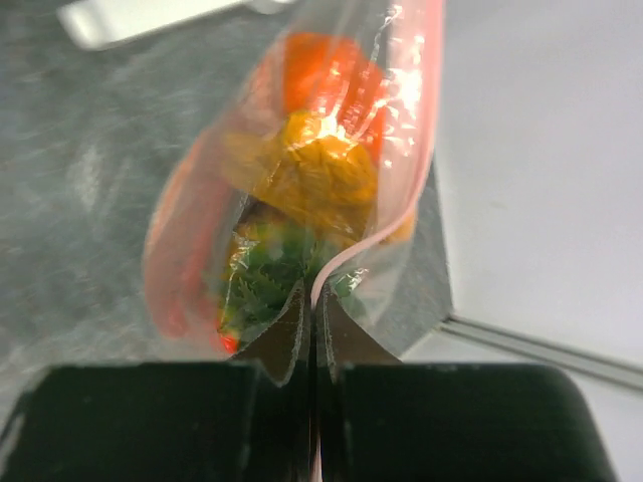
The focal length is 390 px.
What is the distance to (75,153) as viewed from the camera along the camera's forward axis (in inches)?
11.53

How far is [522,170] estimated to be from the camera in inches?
20.04

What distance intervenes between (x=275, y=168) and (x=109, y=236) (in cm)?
23.2

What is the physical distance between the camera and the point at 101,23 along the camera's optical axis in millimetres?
277

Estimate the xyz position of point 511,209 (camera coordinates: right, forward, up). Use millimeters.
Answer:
(265, 538, 45)

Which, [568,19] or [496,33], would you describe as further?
[496,33]

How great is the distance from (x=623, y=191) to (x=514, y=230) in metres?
0.14

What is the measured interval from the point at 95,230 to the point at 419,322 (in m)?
0.46

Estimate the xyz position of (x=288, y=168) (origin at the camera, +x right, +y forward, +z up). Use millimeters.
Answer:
(-11, 138, 26)

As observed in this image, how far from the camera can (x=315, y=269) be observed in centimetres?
14.0

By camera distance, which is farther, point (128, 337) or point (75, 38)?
point (128, 337)

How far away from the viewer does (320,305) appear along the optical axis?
4.82 inches

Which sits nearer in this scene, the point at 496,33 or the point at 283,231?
the point at 283,231

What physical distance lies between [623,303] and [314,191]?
1.690 ft

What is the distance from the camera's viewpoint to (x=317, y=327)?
0.11 metres

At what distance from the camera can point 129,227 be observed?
322 mm

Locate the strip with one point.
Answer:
(336,262)

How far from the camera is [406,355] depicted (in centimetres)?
62.2
